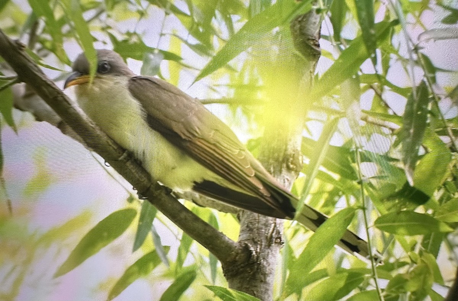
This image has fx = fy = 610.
Next: overall length of the green leaf seen at (413, 129). No need to be exact.
Approx. 8 cm

distance from camera to the bird seen at (183, 141)? No need to be exact.
Approx. 48 cm

Measure the width of the bird seen at (183, 141) from the image. No need to be exact.
Approx. 7 cm

What's the biggest dimension of the bird seen at (183, 141)? No need to be exact.
Approx. 27 cm

the green leaf seen at (413, 129), width
No need to be exact.
Approx. 2 cm

